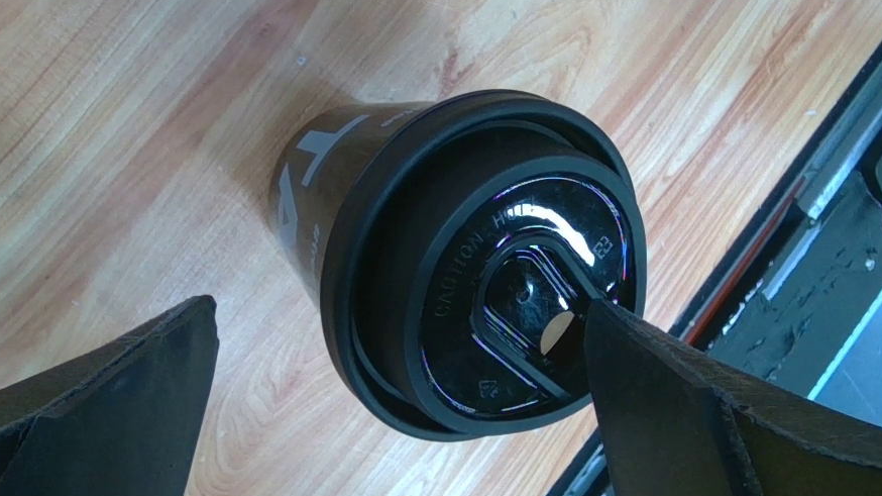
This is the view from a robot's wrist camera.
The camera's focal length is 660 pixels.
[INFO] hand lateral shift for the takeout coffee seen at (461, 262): 0.013 m right
